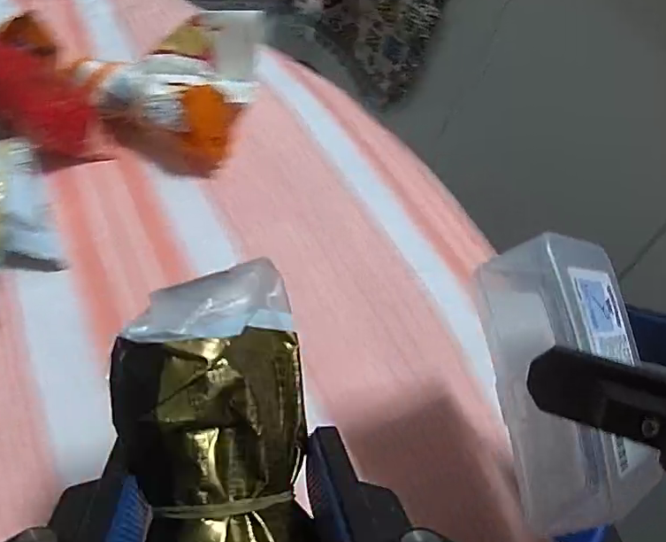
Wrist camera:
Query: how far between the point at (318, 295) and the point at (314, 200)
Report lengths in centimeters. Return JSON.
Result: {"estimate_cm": 6.8}
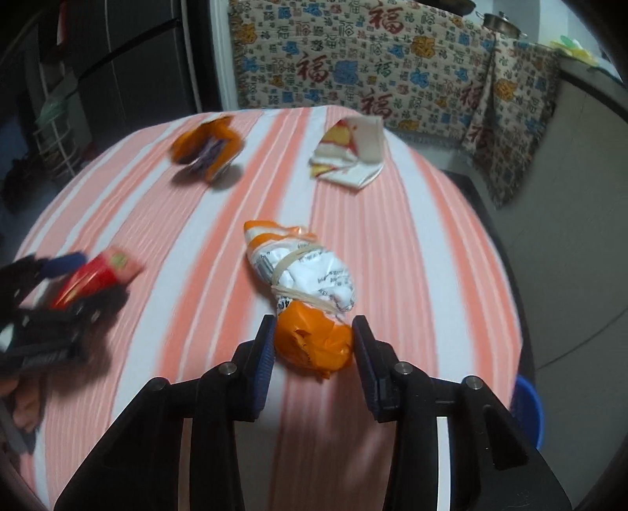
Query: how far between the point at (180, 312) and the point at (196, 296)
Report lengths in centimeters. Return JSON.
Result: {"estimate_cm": 1.6}
